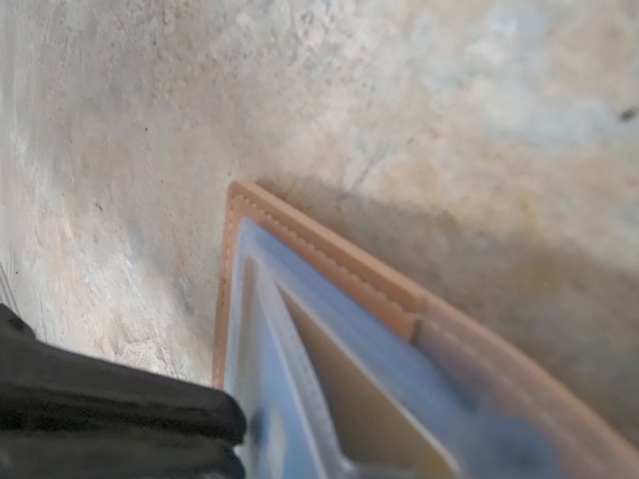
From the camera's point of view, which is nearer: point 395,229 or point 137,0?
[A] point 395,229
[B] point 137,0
A
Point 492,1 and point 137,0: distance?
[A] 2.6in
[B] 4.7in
B
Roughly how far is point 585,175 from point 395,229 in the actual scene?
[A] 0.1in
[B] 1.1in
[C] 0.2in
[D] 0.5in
B
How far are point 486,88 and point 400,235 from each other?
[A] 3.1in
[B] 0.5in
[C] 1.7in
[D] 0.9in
D
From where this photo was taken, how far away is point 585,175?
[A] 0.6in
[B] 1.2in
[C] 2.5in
C
